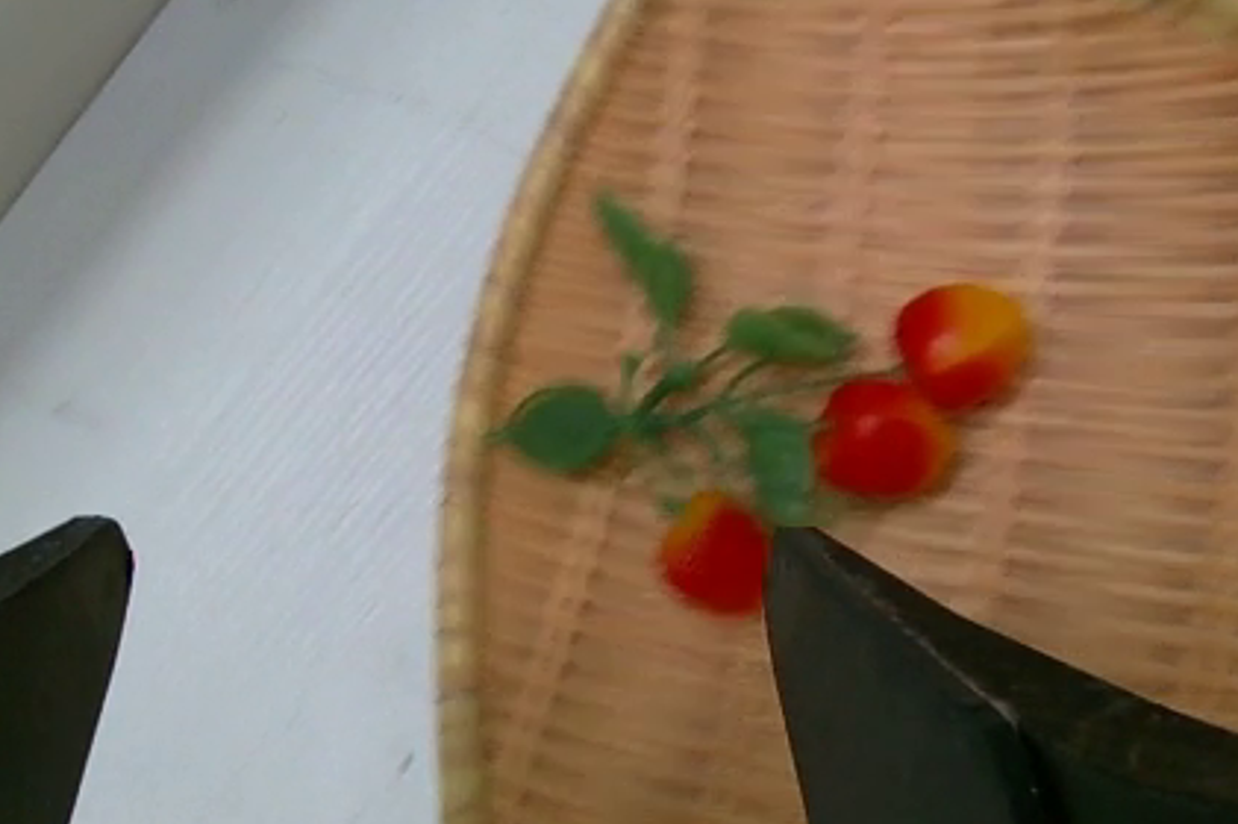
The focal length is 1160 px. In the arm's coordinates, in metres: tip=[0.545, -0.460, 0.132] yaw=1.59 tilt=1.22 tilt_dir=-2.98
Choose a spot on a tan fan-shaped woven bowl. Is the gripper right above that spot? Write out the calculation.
Tan fan-shaped woven bowl: pixel (871, 72)
Going straight down, the gripper lands at: (620, 636)
Offset right in the image: about 0.060 m
Offset up in the image: about 0.115 m
Image right, in the arm's axes = (cos(yaw), sin(yaw)) = (cos(1.59), sin(1.59)) = (-0.019, 1.000)
Image up, in the arm's axes = (-sin(yaw), cos(yaw)) = (-1.000, -0.019)
Move = offset right * image right + offset up * image up = 0.060 * (-0.019, 1.000) + 0.115 * (-1.000, -0.019) = (-0.116, 0.058) m
New position = tip + move = (0.545, -0.460) + (-0.116, 0.058) = (0.429, -0.402) m
Length of the move = sqrt((-0.116)^2 + 0.058^2) = 0.130 m
Lined up (within 0.02 m)? 0.130 >= 0.02, so no
